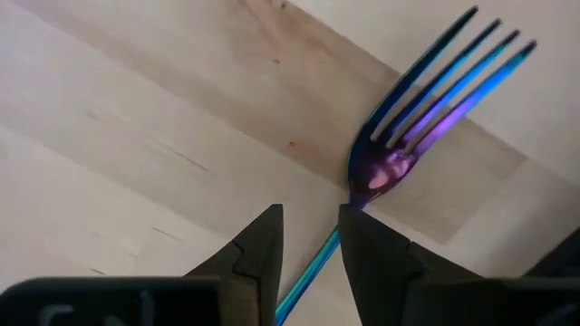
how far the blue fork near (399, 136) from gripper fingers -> 4.1cm
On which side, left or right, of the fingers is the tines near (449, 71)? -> right
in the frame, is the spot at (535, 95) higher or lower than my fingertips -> higher
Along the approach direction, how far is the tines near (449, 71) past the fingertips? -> 0.5cm
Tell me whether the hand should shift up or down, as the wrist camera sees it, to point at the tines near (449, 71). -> up
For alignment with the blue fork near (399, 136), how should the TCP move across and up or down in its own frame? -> 2.9cm right, 2.8cm up
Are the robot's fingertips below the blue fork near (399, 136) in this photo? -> yes
